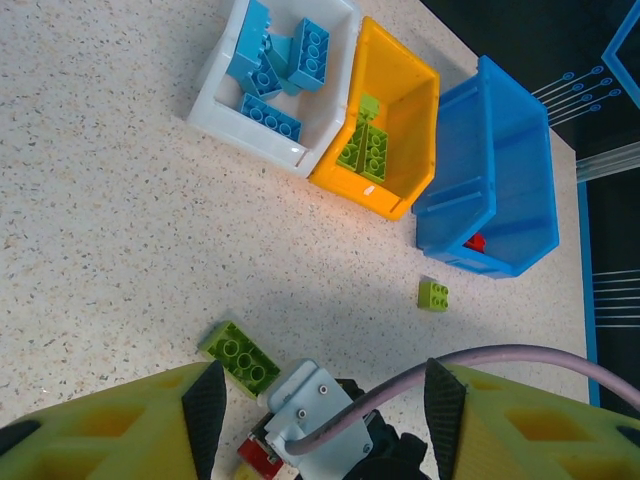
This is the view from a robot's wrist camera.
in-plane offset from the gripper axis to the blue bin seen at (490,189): Right by 0.174 m, down by 0.067 m.
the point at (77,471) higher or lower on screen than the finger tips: Lower.
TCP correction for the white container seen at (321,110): Left by 0.006 m, up by 0.014 m.
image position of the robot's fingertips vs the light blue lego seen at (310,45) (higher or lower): Lower.
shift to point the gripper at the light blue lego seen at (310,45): Left by 0.017 m, up by 0.070 m.
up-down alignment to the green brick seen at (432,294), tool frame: Down by 0.199 m.
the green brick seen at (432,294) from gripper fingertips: 0.400 m.
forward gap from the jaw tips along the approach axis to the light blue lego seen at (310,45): 0.350 m.
